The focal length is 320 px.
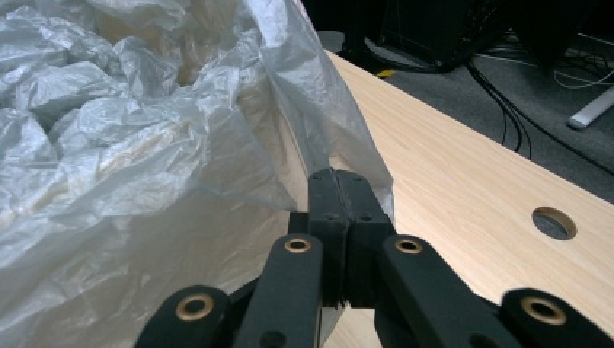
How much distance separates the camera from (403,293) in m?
0.060

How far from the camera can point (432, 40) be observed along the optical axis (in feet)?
5.449

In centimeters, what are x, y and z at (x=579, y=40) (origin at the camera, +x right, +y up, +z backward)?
(155.6, 76.5, -179.8)

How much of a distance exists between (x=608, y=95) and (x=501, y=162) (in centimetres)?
158.9

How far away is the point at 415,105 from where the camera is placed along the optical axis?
56.2cm

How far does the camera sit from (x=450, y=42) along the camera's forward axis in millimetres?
1614

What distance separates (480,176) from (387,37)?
158.3 cm

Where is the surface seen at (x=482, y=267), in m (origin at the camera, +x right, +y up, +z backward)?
(0.202, -0.107, -0.363)

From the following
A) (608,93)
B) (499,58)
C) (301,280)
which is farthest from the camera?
(499,58)

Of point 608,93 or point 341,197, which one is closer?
point 341,197

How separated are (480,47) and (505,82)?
25.8cm

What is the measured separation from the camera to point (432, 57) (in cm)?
171.5

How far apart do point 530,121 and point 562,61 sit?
631mm

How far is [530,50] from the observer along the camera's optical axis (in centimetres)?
161.9

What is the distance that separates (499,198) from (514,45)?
1933mm

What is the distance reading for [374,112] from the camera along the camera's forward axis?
0.550m

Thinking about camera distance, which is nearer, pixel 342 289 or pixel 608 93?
pixel 342 289

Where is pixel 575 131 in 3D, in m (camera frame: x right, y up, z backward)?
(1.196, 0.188, -1.401)

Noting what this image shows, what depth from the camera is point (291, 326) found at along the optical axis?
50 mm

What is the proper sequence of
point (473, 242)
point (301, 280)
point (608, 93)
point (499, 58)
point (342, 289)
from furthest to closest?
point (499, 58) > point (608, 93) > point (473, 242) > point (342, 289) > point (301, 280)

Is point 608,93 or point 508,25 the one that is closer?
point 608,93

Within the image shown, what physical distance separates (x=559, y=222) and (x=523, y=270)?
98 mm

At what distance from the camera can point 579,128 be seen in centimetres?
139.9
